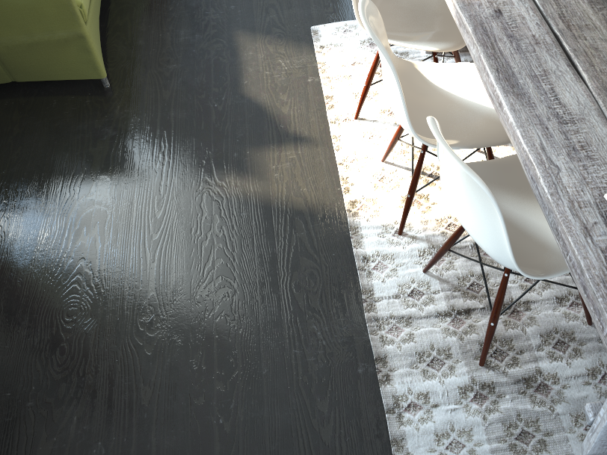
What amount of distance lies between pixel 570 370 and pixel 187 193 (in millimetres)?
1526

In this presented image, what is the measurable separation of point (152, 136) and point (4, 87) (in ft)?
2.87

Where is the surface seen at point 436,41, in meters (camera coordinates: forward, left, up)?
(2.45, -0.50, 0.69)

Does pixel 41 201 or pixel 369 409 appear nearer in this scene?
pixel 369 409

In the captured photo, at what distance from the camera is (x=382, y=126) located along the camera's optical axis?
110 inches

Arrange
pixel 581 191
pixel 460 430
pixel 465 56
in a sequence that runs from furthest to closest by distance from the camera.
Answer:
pixel 465 56 → pixel 460 430 → pixel 581 191

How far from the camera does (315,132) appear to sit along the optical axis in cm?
280

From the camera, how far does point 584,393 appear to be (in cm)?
195

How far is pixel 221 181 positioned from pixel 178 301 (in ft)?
1.89

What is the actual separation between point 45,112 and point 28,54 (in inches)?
10.4

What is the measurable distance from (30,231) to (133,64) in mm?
1071

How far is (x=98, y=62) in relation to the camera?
3022mm

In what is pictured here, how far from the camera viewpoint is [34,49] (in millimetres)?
2955

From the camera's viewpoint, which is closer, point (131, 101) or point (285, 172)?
point (285, 172)

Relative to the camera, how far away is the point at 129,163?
109 inches

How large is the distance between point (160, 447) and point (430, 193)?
4.31ft

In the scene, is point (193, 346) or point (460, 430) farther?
point (193, 346)

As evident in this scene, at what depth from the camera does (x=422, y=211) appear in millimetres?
2455

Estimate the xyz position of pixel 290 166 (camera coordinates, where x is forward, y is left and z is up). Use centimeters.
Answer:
(268, 5, 24)

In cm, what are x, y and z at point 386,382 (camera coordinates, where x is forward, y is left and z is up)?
(202, -25, -47)

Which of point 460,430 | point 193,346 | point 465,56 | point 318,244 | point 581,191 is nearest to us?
point 581,191

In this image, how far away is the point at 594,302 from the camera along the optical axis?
4.15 ft

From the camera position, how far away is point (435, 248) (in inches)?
92.2
